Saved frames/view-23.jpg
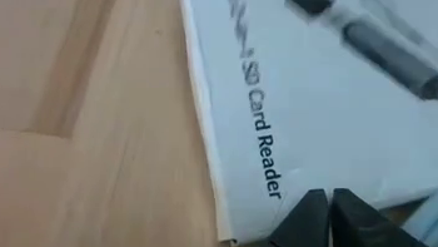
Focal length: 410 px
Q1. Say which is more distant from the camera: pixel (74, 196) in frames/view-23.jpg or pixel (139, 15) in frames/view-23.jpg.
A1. Pixel (139, 15) in frames/view-23.jpg is more distant.

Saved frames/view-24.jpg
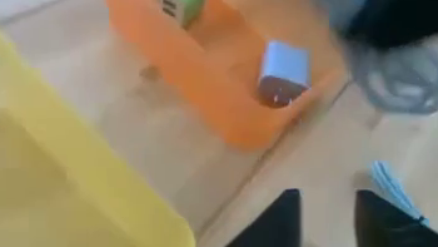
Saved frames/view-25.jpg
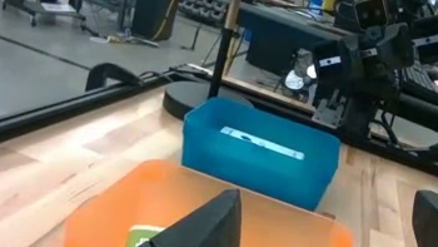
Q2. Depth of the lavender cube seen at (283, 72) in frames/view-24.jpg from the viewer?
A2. Estimated at 33.3 centimetres.

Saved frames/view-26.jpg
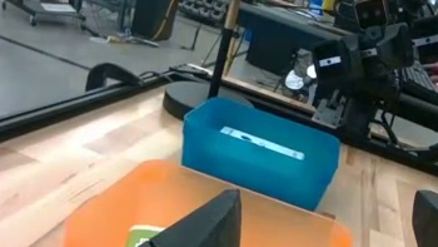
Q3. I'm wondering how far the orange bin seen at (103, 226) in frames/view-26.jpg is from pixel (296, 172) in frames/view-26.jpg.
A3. Close to 20.4 centimetres.

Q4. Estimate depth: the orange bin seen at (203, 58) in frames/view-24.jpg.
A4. Roughly 29.5 centimetres.

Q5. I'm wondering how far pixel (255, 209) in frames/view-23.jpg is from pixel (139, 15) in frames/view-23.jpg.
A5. Estimated: 7.3 centimetres.

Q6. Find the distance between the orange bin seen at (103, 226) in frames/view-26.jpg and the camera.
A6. It's about 31.0 centimetres away.

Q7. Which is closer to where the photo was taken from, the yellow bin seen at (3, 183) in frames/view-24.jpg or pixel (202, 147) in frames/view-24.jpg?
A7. The yellow bin seen at (3, 183) in frames/view-24.jpg is nearer.

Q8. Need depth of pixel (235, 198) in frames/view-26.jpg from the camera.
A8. Maybe 9.7 centimetres.

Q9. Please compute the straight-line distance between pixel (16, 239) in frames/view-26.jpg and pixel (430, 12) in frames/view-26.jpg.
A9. Approximately 51.5 centimetres.

